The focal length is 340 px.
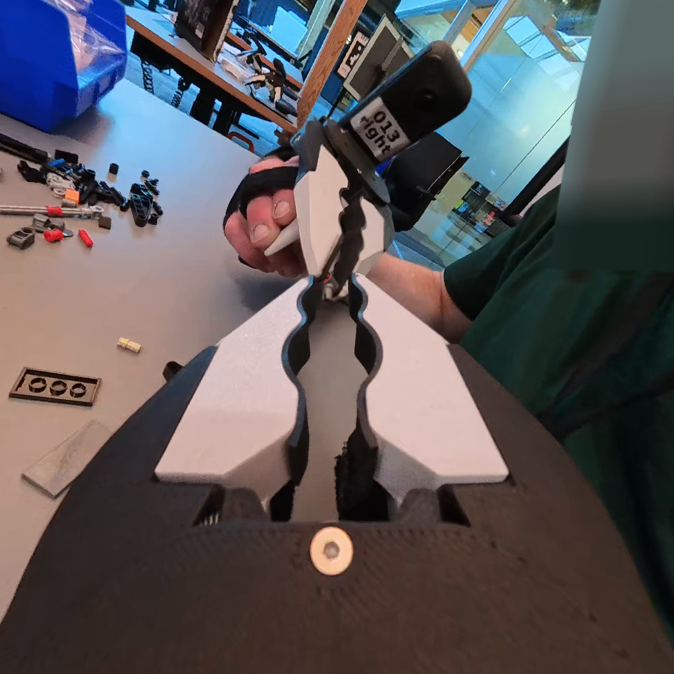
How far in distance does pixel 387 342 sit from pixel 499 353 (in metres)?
0.250

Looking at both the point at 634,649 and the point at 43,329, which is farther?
the point at 43,329

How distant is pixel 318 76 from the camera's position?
3118 millimetres

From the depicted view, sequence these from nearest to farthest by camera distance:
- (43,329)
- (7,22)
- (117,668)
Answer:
(117,668), (43,329), (7,22)

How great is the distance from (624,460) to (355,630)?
0.238 metres

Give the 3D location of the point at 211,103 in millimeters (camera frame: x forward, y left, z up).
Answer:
(1394, 539, 1012)

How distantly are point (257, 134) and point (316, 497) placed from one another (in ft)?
12.360

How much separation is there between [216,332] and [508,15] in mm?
4749

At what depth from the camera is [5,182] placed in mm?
236

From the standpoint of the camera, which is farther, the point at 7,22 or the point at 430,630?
the point at 7,22

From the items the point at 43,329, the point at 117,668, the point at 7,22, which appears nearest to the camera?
the point at 117,668

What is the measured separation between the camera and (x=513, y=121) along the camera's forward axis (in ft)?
12.029

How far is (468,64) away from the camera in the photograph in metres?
3.561

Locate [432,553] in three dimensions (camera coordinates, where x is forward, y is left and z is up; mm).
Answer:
(51, -14, -30)

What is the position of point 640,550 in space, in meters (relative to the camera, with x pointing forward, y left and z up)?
(0.196, -0.165, -0.114)

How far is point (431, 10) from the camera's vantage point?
451.8cm

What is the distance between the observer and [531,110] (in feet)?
11.720

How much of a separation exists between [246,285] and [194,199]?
0.459 feet

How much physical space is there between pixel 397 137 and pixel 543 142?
4.408 m

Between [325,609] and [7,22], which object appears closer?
[325,609]

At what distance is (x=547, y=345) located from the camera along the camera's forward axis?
0.272 meters

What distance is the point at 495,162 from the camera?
3830 mm

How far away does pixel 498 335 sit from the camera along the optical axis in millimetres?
320
